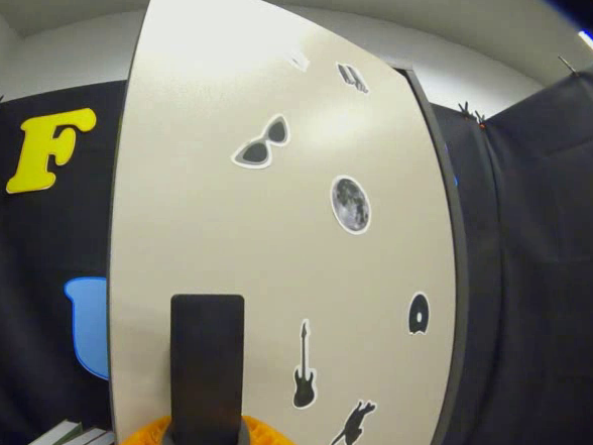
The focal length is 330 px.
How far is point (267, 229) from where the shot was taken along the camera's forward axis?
0.203 m

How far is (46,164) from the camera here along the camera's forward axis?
2.263 ft

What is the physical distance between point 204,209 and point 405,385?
0.856 ft

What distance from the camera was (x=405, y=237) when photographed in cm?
29.7

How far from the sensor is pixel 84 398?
540 mm

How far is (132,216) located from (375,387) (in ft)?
0.794

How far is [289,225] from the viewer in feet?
0.706

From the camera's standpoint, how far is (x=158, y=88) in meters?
0.182

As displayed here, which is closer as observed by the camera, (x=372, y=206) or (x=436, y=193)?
(x=372, y=206)

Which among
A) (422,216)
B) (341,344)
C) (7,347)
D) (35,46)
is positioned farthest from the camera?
(35,46)

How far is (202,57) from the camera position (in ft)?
0.693

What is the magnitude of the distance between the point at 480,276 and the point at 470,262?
0.225 feet

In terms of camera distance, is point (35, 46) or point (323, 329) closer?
point (323, 329)

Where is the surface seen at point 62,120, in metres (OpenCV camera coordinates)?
(-0.653, -0.382, 0.735)

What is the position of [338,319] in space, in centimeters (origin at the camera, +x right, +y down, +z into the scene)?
(3.3, 7.7, 22.5)

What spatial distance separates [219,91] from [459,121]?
1.179 m

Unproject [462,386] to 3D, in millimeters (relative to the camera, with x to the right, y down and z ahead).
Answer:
(604, 561, 857)

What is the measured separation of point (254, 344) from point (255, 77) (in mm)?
222

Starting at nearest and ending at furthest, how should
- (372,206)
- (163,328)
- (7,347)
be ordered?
(163,328), (372,206), (7,347)

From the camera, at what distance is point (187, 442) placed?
0.313ft

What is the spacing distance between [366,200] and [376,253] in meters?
0.051

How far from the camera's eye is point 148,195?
0.160 metres

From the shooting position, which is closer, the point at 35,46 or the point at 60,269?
the point at 60,269
